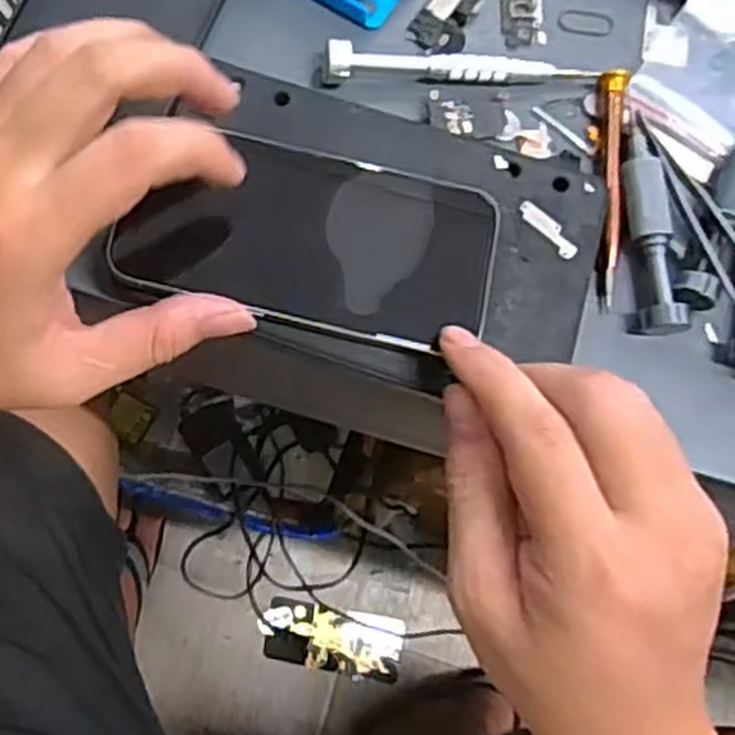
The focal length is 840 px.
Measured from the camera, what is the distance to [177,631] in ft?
3.227

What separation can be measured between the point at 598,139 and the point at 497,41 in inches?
2.44

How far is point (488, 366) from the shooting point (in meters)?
0.304

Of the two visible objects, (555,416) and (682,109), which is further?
(682,109)

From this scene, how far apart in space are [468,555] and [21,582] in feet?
1.098

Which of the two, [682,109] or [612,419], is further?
[682,109]

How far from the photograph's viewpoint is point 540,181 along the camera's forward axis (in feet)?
1.188

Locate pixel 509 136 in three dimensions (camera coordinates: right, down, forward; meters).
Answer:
(0.058, -0.101, 0.380)

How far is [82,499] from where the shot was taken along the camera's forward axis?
1.796 ft

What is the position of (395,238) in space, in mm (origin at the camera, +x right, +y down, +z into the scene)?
(8, -51, 332)

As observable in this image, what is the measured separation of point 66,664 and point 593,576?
37.3 centimetres

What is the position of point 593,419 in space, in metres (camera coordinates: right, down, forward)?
(0.068, 0.016, 0.291)

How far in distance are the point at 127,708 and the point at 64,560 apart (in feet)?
0.337

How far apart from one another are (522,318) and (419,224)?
5.4 centimetres

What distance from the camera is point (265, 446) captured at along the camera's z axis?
32.85 inches

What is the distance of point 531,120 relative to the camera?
38.4cm

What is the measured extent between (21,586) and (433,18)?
0.408 meters

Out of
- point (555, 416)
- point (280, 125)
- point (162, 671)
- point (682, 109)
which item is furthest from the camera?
point (162, 671)

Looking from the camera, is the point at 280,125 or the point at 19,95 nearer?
the point at 19,95

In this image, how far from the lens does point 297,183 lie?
33.5cm

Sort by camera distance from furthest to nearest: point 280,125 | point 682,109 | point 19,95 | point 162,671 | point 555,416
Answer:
1. point 162,671
2. point 682,109
3. point 280,125
4. point 555,416
5. point 19,95

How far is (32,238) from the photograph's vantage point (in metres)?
0.244

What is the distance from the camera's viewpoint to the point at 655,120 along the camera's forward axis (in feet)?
1.283
